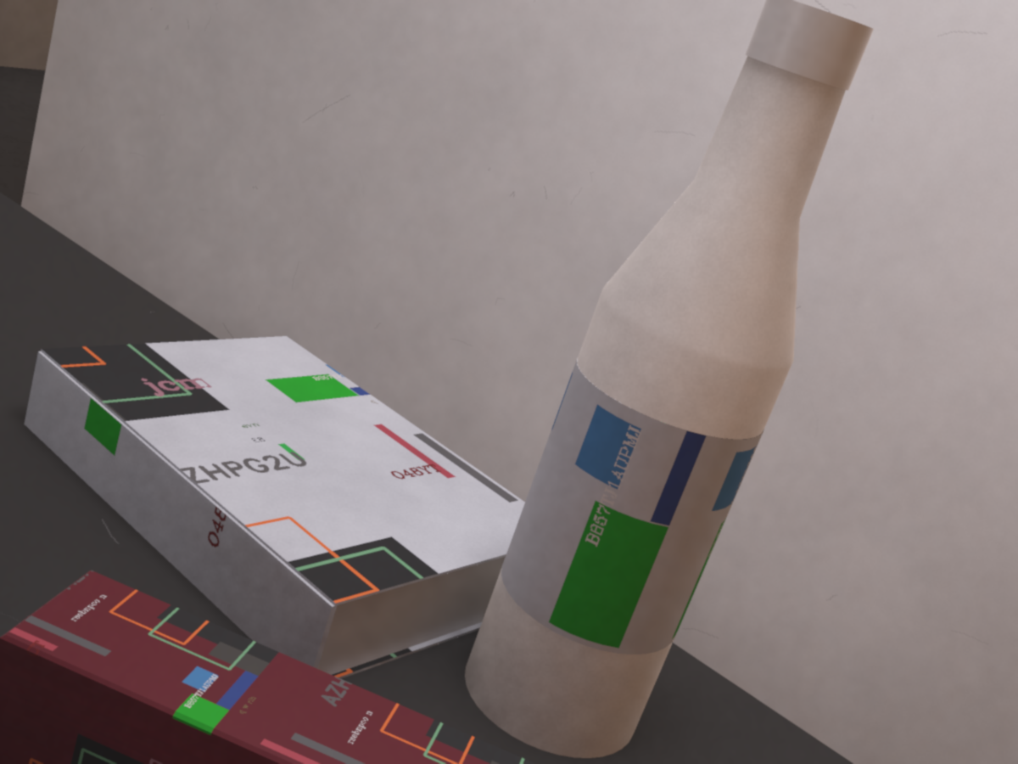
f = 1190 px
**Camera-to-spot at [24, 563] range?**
37.5 cm

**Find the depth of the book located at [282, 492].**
40.2 cm

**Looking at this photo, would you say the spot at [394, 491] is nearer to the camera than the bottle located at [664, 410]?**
no

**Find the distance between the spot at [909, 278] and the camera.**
59.1 cm

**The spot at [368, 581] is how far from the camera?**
36.8 cm

